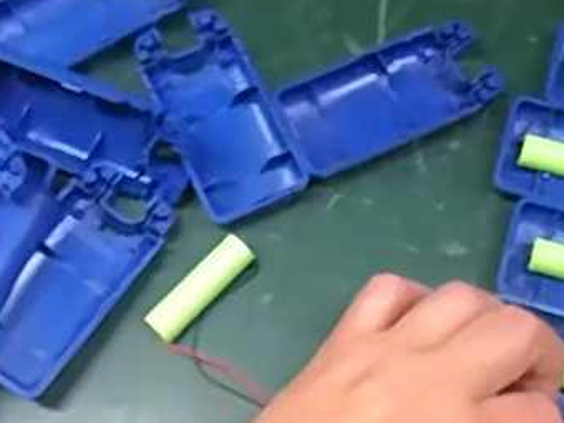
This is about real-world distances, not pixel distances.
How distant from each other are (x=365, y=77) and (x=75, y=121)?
12.9 centimetres

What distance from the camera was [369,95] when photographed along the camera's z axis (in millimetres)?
413

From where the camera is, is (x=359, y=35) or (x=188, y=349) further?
(x=359, y=35)

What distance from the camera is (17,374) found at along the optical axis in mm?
357

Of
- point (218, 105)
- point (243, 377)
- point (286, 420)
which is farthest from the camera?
point (218, 105)

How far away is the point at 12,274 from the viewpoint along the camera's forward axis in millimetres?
364

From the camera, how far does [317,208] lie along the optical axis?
40.1 cm

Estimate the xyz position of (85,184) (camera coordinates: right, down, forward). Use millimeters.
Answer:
(-81, -11, 388)

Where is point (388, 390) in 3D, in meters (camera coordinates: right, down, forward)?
(0.035, 0.059, 0.300)

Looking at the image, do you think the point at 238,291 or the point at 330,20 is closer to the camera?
the point at 238,291

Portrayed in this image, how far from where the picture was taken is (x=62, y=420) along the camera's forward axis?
36.9cm

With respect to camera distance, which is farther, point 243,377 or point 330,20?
point 330,20

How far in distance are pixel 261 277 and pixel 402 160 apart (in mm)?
82

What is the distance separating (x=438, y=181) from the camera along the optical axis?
40.5cm

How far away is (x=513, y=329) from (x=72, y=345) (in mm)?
167

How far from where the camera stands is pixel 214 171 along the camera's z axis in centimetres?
40.4

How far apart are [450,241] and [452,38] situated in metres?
0.09

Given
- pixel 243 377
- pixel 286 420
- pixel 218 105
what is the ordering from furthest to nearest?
1. pixel 218 105
2. pixel 243 377
3. pixel 286 420

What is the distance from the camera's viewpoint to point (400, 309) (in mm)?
325

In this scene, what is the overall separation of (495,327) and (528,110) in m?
0.13

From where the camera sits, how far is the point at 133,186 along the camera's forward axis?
15.71 inches

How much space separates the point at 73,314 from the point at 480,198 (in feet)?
0.58

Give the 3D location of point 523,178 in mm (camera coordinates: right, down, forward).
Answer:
(104, -14, 394)
